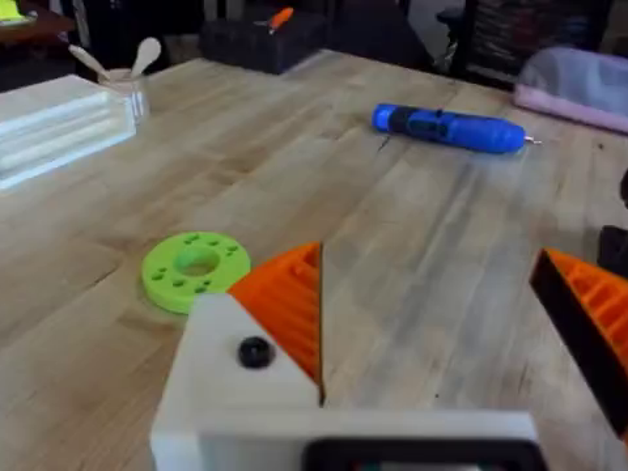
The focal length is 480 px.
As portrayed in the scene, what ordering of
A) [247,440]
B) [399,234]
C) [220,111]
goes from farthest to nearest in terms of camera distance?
[220,111] → [399,234] → [247,440]

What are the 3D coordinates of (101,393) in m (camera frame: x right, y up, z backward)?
(-0.144, -0.107, -0.322)

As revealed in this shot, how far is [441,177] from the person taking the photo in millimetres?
597

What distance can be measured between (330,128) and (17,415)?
517 millimetres

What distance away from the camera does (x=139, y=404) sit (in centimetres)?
31.7

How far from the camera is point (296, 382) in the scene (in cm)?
14.1

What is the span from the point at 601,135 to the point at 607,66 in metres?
0.109

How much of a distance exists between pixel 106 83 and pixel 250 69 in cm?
30.3

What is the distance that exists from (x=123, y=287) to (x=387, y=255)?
0.242m

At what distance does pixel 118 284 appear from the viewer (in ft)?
1.330

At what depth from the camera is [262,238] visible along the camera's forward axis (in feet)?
1.548

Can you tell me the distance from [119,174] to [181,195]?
0.085 m

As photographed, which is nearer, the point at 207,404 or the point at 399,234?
the point at 207,404

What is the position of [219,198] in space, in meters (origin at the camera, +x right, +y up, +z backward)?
(-0.104, 0.041, -0.524)

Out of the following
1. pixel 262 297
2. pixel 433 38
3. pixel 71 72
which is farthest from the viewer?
pixel 71 72

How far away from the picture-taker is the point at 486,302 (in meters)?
0.421

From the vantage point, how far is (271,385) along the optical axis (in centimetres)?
13.9

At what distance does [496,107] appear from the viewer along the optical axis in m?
0.804

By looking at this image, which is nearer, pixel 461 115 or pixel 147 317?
pixel 147 317

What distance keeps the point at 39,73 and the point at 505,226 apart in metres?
3.339

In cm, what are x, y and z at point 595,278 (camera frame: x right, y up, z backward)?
(8.7, -1.3, -14.6)

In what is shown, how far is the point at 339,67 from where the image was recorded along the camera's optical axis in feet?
2.994

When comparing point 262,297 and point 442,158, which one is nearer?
point 262,297
